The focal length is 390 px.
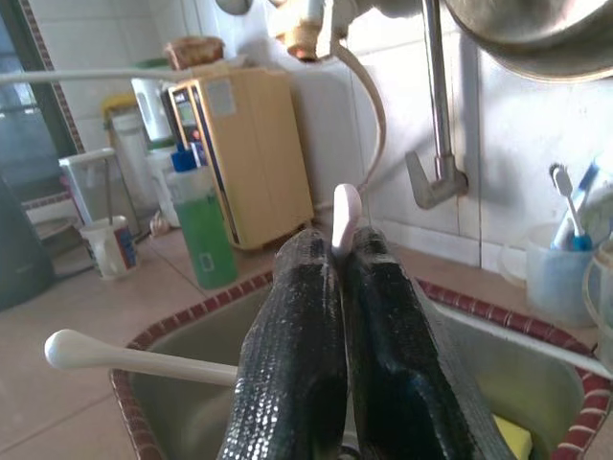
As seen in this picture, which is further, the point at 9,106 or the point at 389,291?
the point at 9,106

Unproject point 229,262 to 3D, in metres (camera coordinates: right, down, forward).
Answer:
(-0.117, 0.054, 0.568)

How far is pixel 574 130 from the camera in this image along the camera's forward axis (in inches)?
13.94

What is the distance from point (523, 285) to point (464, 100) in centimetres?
21.8

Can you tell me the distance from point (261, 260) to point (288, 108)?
255 millimetres

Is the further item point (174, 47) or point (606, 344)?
point (174, 47)

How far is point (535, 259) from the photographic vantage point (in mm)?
357

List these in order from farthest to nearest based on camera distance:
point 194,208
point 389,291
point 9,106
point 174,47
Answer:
point 9,106 → point 174,47 → point 194,208 → point 389,291

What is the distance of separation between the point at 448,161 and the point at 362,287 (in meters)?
0.407

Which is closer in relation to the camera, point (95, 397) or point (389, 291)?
point (389, 291)

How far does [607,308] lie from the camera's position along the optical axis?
278 mm

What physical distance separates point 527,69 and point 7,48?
1151mm

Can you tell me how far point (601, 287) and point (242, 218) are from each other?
459 millimetres

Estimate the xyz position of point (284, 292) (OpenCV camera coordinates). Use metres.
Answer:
(-0.004, 0.012, 0.067)

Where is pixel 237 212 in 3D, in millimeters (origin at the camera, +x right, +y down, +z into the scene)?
(-111, -21, 598)

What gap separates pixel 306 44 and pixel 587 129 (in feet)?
0.869

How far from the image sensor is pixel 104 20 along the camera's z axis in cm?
99.7

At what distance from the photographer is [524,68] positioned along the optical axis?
1.094ft

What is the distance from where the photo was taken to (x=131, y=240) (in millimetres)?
691

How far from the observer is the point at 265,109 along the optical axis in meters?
0.610

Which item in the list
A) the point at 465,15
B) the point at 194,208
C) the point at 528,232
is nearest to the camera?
the point at 465,15

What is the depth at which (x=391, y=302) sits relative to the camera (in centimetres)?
6.5

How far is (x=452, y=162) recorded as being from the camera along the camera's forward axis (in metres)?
0.442
